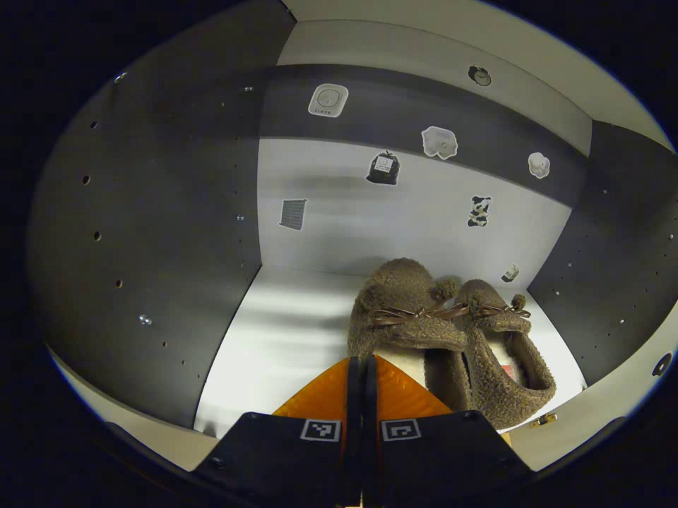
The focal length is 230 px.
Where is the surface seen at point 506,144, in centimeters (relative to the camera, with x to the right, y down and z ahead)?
(20.1, -15.8, 18.9)

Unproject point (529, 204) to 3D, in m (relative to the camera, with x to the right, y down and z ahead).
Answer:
(0.269, -0.083, 0.230)

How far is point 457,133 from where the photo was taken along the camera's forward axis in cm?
19.5

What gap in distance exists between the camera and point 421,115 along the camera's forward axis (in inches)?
7.40

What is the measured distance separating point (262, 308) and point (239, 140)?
210 mm

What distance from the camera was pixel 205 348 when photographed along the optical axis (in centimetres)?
16.4

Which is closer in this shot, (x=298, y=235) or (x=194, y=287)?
(x=194, y=287)

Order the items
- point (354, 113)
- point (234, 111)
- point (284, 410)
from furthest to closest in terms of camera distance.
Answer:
1. point (354, 113)
2. point (234, 111)
3. point (284, 410)

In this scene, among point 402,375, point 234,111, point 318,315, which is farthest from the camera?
point 318,315

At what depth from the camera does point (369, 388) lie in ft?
0.297

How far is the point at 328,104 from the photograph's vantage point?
0.188 metres

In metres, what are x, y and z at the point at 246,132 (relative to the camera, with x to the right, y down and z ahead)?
(-0.097, -0.140, 0.185)

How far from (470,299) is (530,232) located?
0.187 m

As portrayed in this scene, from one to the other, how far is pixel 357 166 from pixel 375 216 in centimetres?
7.4

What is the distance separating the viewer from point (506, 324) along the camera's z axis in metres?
0.155

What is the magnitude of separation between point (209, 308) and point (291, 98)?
253 mm

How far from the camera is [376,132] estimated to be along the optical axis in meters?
0.206

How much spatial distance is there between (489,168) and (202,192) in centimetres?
30.5

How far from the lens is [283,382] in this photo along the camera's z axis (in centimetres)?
17.2

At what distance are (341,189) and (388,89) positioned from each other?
0.471 ft

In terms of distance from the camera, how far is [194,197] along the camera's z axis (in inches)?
5.44

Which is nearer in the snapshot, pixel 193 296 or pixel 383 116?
pixel 193 296

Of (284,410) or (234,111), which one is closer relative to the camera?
(284,410)
